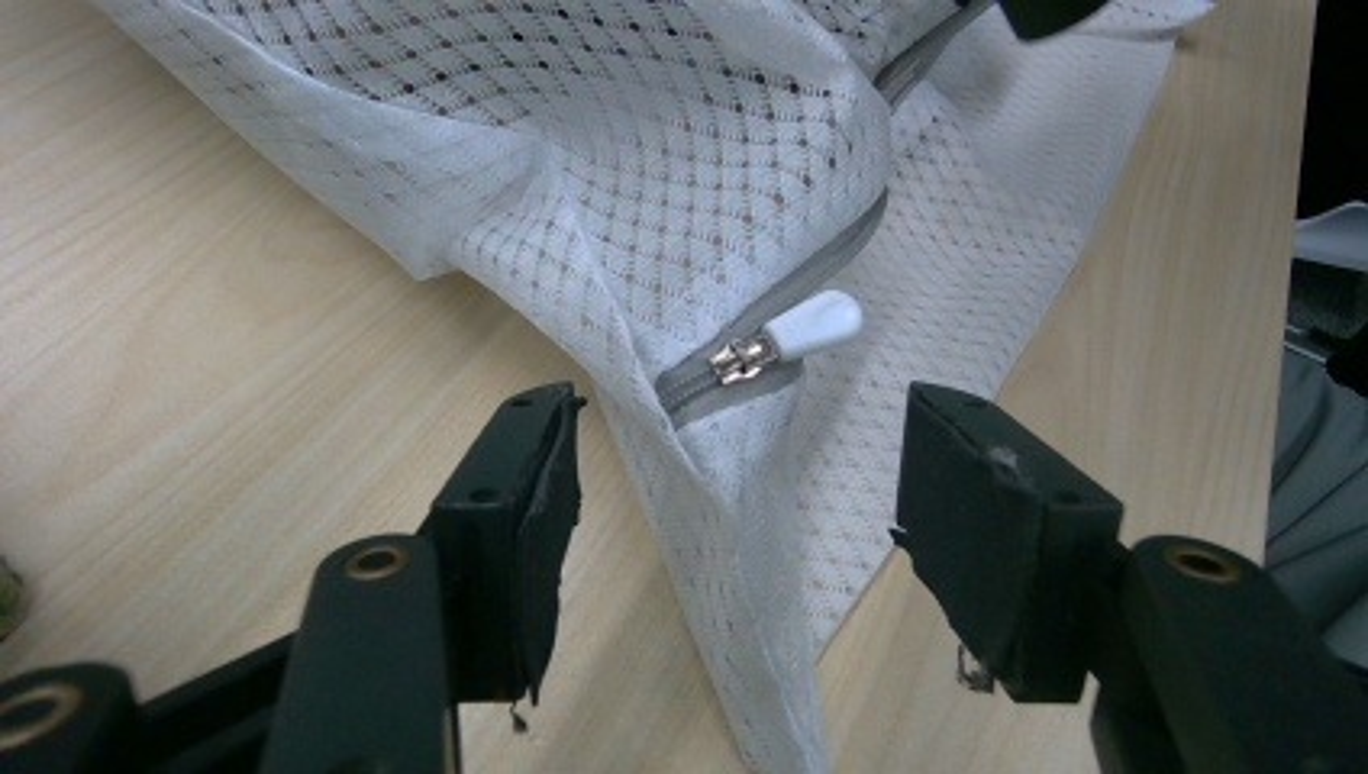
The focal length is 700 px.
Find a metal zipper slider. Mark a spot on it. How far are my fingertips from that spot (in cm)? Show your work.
Where the fingertips would meet: at (743, 433), depth ~ 11.4 cm
Metal zipper slider: at (824, 320), depth ~ 12.5 cm
Forward = object depth - fingertip depth = 12.5 - 11.4 = 1.1 cm
Right of the fingertips ~ 1.5 cm
Down from the fingertips ~ -1.9 cm
Distance = sqrt(forward**2 + right**2 + down**2) = sqrt(1.1**2 + 1.5**2 + (-1.9)**2) = 2.7 cm
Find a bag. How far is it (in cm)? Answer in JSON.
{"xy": [653, 159], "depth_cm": 14.6}
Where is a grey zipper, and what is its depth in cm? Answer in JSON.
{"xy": [695, 388], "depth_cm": 12.5}
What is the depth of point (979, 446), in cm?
8.0
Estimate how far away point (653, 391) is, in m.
0.122
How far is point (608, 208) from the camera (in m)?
0.147
